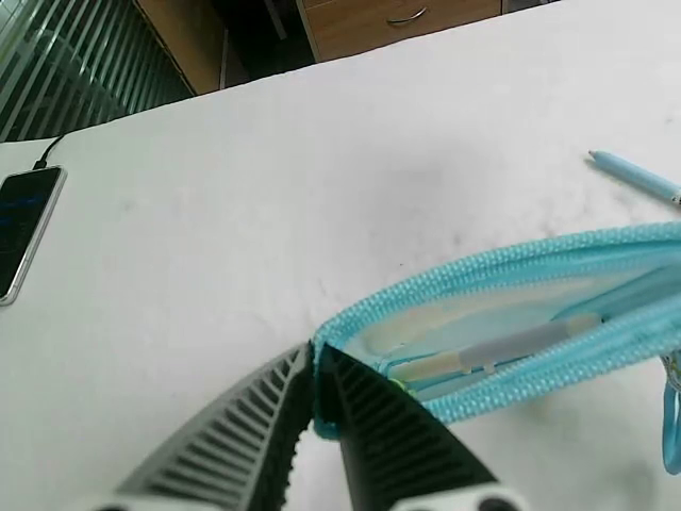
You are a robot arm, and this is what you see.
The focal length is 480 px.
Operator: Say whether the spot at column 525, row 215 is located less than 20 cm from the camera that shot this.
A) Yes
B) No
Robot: B
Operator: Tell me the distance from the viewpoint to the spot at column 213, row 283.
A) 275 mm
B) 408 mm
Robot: B
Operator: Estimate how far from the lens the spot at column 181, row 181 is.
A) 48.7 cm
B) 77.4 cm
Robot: A
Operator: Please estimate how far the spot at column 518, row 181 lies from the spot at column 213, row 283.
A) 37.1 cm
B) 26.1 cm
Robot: B
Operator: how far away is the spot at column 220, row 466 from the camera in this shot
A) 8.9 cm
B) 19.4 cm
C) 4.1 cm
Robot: A
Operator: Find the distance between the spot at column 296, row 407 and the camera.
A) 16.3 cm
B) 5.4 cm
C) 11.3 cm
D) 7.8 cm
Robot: C
